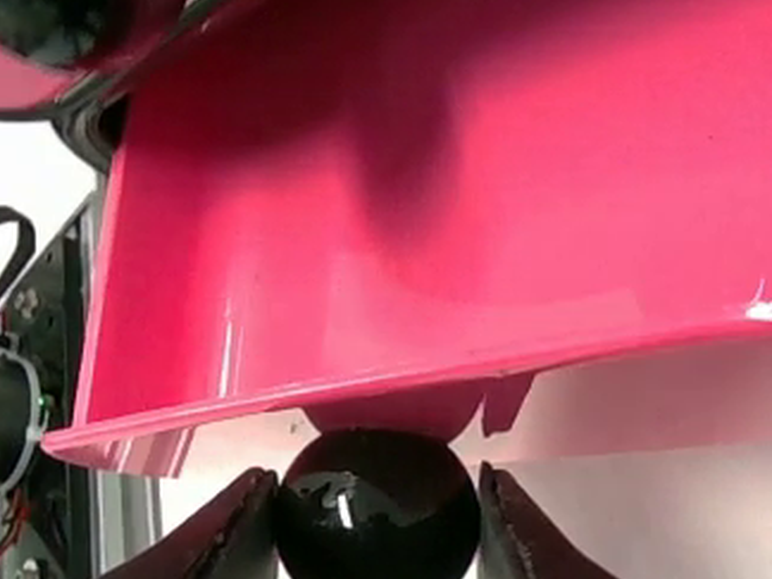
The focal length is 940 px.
### How big is the gap between the gripper tips and the round black knob at (377, 511) (mm)?
20 mm.

